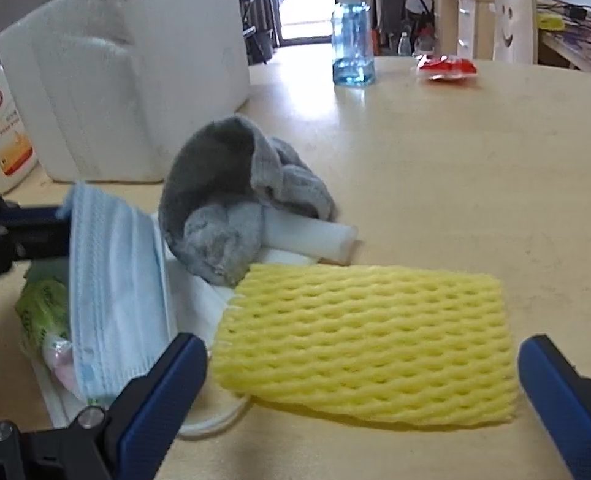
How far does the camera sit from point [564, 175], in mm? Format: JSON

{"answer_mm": 208}

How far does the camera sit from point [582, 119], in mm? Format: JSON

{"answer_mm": 266}

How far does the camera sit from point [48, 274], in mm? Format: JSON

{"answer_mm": 155}

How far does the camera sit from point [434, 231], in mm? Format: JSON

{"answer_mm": 190}

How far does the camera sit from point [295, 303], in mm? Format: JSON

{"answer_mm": 146}

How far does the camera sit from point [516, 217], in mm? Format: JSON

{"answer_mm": 186}

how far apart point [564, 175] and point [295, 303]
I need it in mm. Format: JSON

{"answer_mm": 205}

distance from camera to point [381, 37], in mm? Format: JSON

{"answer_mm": 2905}

